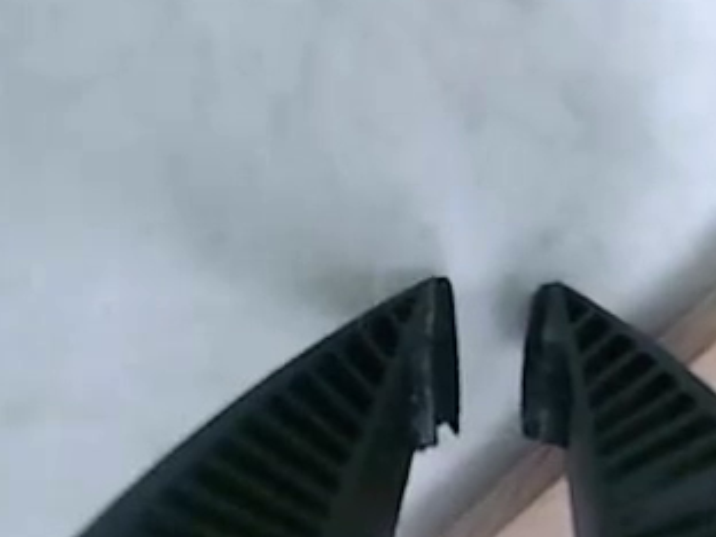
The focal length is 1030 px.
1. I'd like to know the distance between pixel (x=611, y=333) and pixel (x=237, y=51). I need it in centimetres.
5.1 cm
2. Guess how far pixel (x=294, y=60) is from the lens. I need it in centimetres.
11.4 cm
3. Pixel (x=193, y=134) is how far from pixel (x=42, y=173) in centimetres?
1.8 cm
